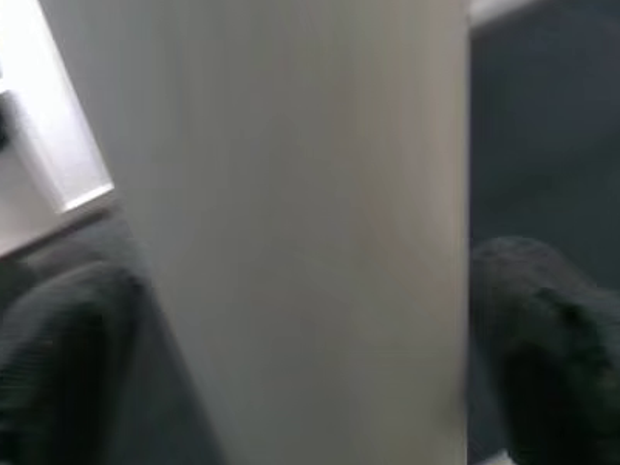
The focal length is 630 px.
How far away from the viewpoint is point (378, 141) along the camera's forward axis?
0.06m

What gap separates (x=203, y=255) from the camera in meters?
0.07

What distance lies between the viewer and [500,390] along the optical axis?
0.08 meters

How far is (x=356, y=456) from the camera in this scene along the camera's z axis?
8.7 centimetres

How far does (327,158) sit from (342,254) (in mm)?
12

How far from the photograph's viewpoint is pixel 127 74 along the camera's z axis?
0.06 meters

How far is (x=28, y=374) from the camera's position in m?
0.07

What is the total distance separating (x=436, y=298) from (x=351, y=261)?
1.4 cm

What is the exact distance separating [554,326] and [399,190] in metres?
0.03

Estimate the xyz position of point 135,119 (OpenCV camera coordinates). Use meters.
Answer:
(-0.018, -0.011, 0.061)

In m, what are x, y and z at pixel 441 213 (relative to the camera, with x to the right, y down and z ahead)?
(0.015, -0.002, 0.072)

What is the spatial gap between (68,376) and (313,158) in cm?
3.9

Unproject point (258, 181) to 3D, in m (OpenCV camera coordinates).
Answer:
(-0.005, -0.005, 0.062)

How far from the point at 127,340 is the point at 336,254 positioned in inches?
1.32

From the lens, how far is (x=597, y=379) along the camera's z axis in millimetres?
65

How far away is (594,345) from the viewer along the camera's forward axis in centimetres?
7.0

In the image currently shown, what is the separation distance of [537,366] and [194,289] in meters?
0.04

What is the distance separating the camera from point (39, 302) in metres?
0.08
